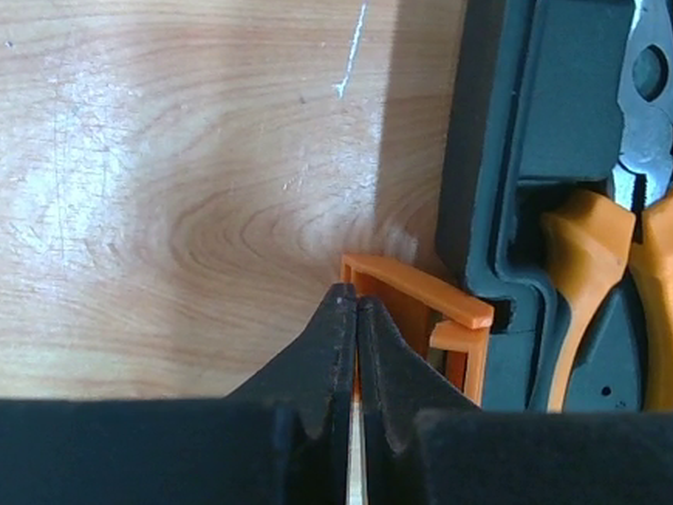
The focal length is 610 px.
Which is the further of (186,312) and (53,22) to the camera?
(186,312)

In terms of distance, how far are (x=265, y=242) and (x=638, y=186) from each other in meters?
0.089

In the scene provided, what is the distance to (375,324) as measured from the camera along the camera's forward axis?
0.390ft

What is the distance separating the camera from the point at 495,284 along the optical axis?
0.433 ft

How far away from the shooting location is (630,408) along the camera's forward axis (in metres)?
0.156

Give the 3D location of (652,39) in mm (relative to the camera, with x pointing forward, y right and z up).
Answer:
(129, 70, 47)

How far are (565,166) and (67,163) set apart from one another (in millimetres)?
109

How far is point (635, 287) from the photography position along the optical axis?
14.8 centimetres

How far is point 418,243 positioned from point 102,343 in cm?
8.1

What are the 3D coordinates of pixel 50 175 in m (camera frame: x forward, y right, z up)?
(0.134, -0.063, 0.017)

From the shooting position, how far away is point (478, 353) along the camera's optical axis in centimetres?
12.1

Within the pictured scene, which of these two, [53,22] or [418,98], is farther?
[418,98]

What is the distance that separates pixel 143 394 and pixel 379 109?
0.091 meters

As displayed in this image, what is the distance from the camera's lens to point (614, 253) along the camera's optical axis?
0.137m

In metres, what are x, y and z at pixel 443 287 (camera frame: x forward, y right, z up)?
(0.133, 0.024, -0.008)

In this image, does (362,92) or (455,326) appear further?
(362,92)

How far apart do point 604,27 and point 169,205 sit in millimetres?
104

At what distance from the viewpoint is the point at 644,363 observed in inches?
6.07

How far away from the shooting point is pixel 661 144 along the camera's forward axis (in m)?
0.135

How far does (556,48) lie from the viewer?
12.2cm

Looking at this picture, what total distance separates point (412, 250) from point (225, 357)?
55 mm
